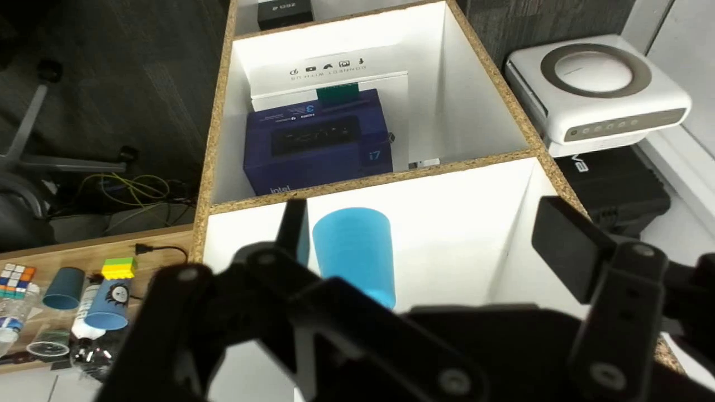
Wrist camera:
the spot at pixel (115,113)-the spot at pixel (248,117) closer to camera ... the spot at pixel (248,117)
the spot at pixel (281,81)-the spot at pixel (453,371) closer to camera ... the spot at pixel (453,371)
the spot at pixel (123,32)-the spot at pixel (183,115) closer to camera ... the spot at pixel (123,32)
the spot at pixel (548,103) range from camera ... 1.25 meters
